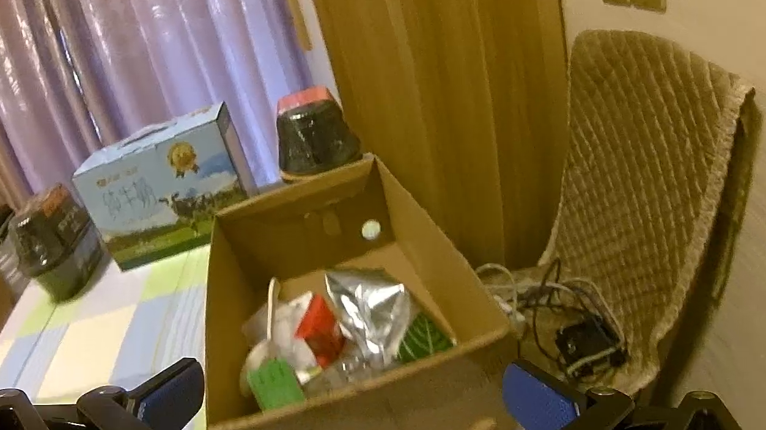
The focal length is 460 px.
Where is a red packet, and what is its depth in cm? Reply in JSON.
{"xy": [319, 331], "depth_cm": 41.4}
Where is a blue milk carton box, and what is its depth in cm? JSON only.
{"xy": [153, 190], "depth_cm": 68.5}
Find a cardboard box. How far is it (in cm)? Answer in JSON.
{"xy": [438, 408], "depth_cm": 30.0}
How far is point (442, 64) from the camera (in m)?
0.826
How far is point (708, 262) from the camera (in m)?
0.586
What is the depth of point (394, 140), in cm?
89.4
